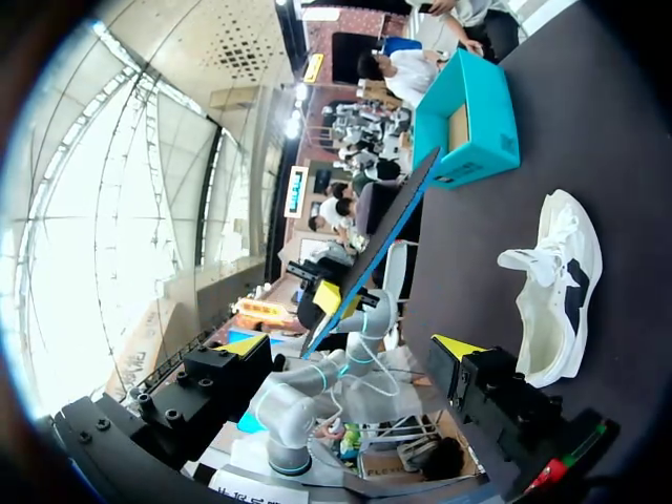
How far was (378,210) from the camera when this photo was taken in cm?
176.3

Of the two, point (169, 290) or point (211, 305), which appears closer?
point (169, 290)

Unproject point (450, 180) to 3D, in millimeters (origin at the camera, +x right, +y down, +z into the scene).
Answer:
(292, -228, 570)

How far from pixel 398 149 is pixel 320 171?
328.8 centimetres

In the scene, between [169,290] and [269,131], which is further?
[269,131]

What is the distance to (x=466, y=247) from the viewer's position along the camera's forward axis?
1.839 ft

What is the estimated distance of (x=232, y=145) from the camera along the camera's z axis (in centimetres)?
500.8

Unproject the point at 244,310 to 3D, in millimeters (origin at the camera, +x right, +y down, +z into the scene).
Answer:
(-2574, 1254, 4809)

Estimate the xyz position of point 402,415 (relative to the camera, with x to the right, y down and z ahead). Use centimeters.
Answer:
(24.7, 74.6, 83.9)

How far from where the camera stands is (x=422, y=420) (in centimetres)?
172.5

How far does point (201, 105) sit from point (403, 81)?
5.573 m

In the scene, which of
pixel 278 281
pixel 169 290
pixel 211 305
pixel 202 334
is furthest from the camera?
pixel 278 281

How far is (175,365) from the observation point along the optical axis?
337.6 centimetres

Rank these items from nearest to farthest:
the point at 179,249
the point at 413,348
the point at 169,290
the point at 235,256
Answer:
1. the point at 413,348
2. the point at 169,290
3. the point at 179,249
4. the point at 235,256

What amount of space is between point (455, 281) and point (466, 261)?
0.263 feet

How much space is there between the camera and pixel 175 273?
3973 mm

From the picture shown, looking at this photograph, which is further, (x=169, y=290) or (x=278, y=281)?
(x=278, y=281)

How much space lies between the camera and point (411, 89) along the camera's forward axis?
1274 mm

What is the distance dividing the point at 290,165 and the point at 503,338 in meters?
7.415

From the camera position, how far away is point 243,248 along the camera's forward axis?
21.496 ft

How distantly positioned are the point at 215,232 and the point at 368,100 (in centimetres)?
523.2

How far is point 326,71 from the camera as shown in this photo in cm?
434.4

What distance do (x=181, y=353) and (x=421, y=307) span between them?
5554 mm
